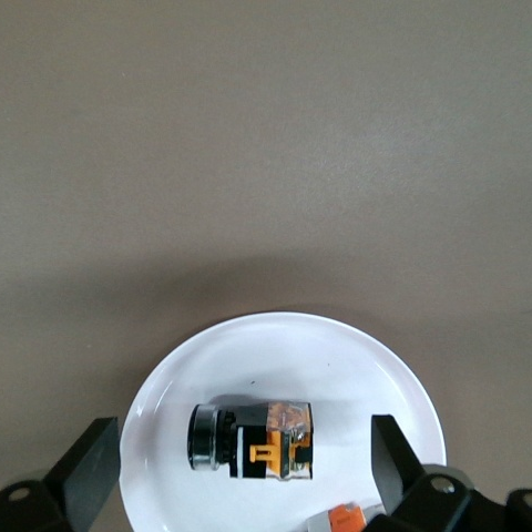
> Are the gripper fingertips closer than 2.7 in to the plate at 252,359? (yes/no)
No
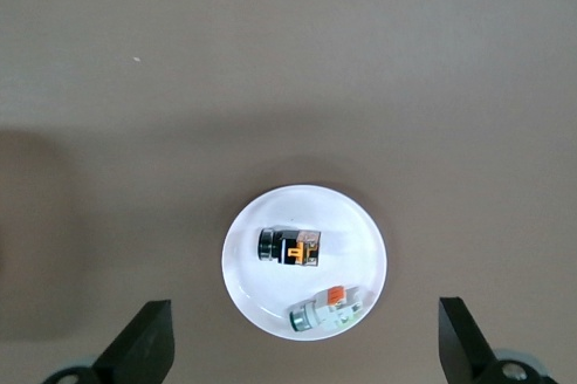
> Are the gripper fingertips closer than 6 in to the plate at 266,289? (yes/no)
No
